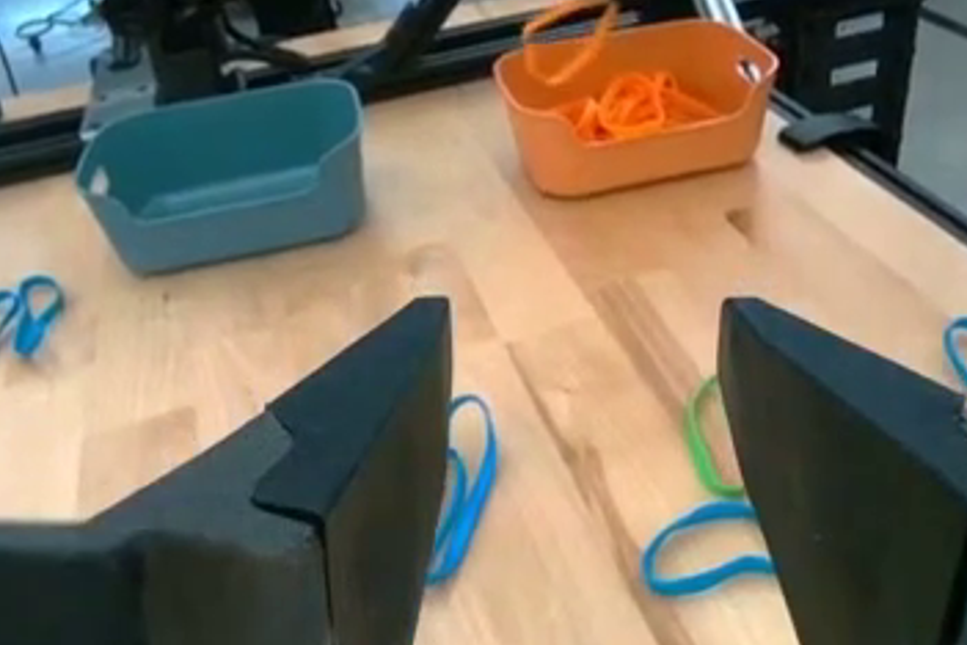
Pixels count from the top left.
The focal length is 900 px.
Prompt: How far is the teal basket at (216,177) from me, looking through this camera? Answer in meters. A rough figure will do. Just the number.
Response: 0.55

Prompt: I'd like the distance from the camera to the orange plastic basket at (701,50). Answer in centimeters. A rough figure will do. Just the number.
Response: 57

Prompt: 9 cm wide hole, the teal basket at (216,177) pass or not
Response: No.

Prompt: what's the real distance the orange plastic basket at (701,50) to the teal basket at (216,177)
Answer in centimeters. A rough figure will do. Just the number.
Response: 31

